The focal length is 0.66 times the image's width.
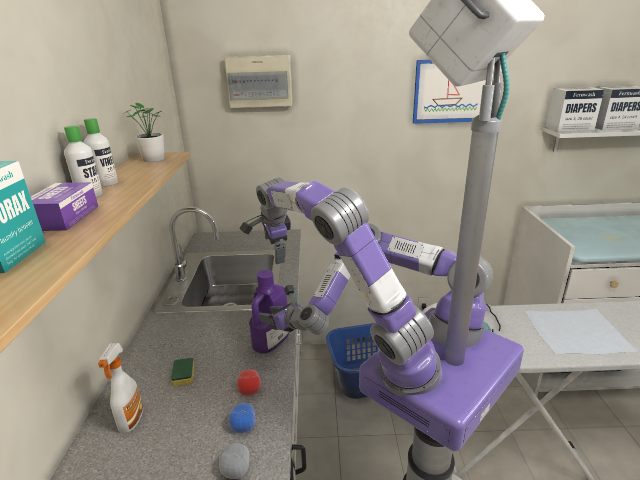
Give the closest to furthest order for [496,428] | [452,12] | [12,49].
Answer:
[452,12] → [12,49] → [496,428]

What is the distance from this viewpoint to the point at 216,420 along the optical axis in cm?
127.3

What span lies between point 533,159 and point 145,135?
203.6 cm

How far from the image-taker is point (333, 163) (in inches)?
95.30

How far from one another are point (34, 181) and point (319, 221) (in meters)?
0.765

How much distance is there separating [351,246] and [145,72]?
1466mm

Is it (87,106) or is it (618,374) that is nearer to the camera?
(87,106)

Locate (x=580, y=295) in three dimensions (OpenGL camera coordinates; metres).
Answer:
(1.308, -0.279, -2.160)

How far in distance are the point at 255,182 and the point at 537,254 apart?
1.626 meters

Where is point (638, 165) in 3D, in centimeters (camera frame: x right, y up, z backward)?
(182.2, 42.6, -246.2)

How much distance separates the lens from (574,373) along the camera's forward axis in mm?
1776

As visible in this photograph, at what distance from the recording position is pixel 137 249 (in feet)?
5.610

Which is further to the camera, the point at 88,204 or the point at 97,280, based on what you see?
the point at 97,280

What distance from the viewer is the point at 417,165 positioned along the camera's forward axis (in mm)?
2435

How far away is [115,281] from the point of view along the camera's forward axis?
151.6 centimetres

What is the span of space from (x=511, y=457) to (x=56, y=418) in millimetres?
2029

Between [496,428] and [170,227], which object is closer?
[170,227]

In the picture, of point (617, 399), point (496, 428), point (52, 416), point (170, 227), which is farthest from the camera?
point (617, 399)

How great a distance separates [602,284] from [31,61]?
2.471 meters

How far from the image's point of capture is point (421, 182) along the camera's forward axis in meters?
2.479

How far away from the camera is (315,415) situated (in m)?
2.417

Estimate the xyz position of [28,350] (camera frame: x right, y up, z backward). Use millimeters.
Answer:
(-713, -270, -1053)

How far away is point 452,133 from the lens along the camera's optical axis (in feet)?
7.747
